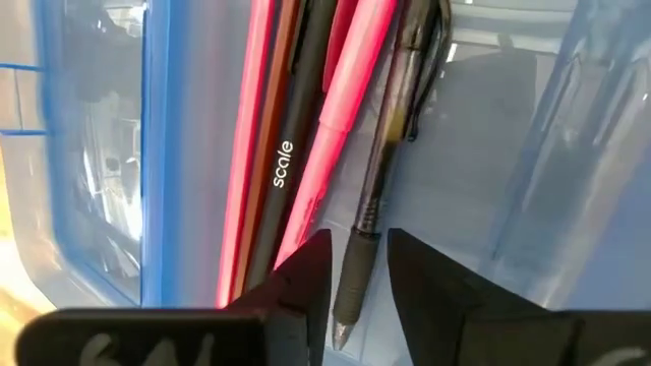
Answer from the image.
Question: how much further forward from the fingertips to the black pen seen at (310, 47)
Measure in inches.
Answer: 0.5 inches more.

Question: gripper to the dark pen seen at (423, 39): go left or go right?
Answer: Right for the dark pen seen at (423, 39).

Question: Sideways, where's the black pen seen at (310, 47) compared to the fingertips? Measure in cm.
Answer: It's 1.6 centimeters left.

